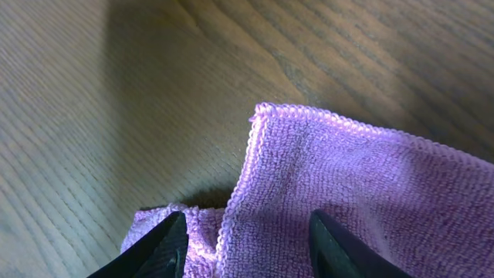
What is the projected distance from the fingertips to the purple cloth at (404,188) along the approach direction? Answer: 28 mm
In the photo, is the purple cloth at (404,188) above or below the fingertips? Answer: Above
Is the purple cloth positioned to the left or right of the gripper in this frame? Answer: Right
